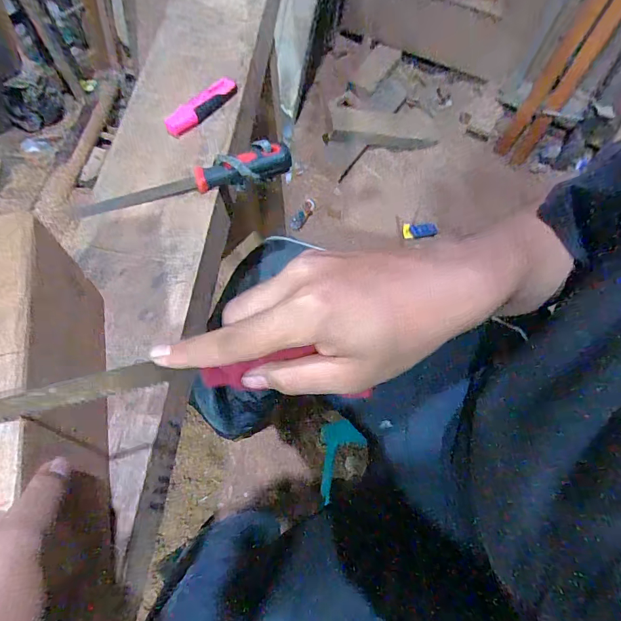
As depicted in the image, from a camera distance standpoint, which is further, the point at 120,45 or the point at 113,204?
the point at 120,45

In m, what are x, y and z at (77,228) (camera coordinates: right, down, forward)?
(-0.257, -0.086, 0.423)

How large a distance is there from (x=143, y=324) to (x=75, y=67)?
6.157 feet

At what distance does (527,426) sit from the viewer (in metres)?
0.329

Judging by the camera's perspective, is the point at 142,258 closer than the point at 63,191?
Yes

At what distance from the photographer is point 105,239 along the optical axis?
41.4 cm

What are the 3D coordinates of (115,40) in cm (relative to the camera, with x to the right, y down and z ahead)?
(-89.6, -119.3, 187.6)

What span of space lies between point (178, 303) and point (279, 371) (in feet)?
0.683

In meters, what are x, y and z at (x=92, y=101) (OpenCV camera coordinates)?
(-0.973, -0.903, 1.792)

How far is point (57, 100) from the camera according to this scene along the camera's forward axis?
1672 millimetres

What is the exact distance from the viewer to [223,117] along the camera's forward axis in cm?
50.3

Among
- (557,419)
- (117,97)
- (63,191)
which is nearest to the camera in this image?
(557,419)

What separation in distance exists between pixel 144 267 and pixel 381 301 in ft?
0.957

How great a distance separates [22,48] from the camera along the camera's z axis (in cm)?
153.3

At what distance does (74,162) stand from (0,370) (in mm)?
1314

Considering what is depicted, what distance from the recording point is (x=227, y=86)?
50.8 centimetres

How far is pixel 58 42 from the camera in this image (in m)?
1.646

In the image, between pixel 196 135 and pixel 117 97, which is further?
pixel 117 97

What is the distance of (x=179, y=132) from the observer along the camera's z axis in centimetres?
48.1

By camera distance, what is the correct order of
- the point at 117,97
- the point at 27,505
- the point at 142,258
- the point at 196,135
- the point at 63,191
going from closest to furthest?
the point at 27,505 → the point at 142,258 → the point at 196,135 → the point at 63,191 → the point at 117,97

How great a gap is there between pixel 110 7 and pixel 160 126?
5.706 ft

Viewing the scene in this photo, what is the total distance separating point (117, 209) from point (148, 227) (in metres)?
0.045

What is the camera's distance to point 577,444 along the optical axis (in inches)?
11.95
